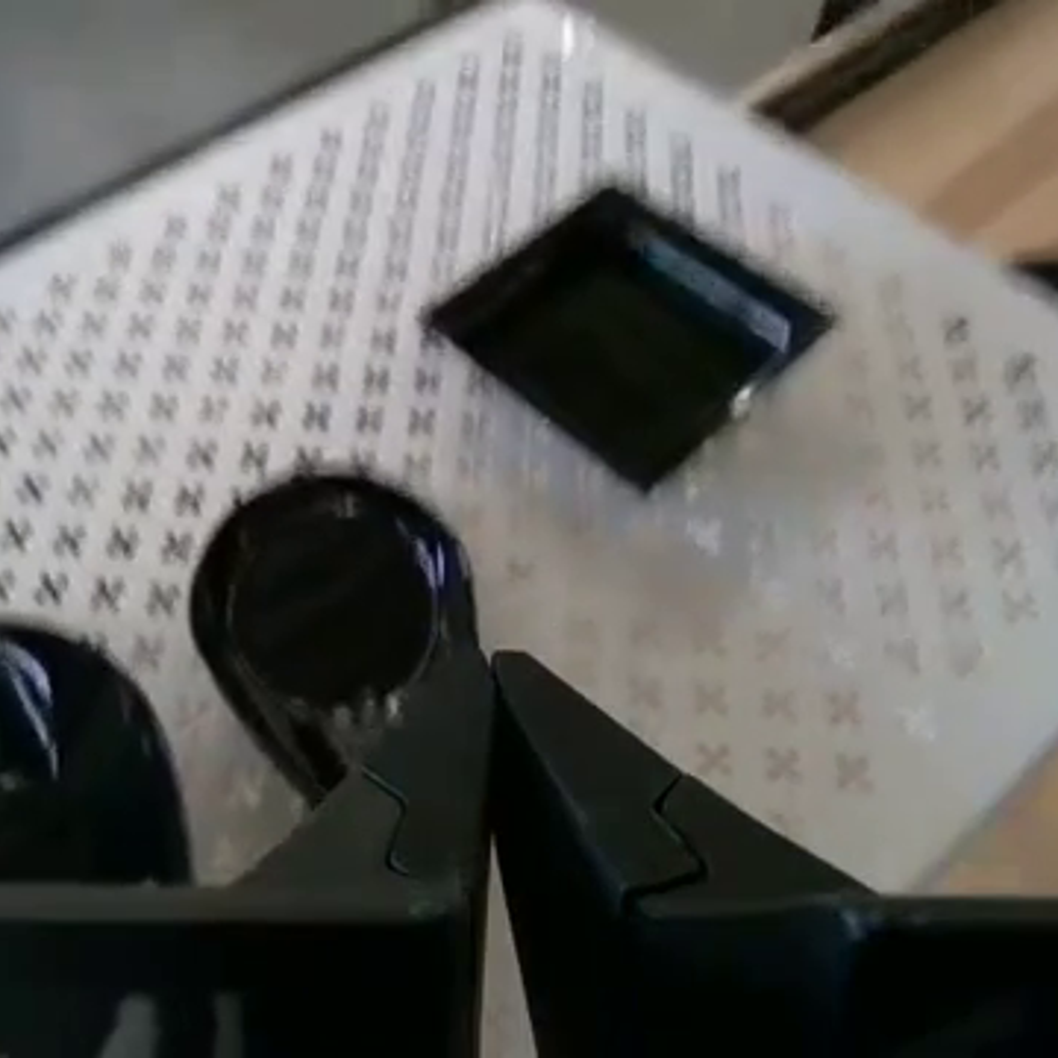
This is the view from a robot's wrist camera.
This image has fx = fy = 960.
To slide the small round glossy black dish @ (321, 598) to the nearest side edge of the photo, which way should it move, right or left?
left

If the small round glossy black dish @ (321, 598) were pushed a little toward the right edge of the frame, would it get farther from the centre?
no

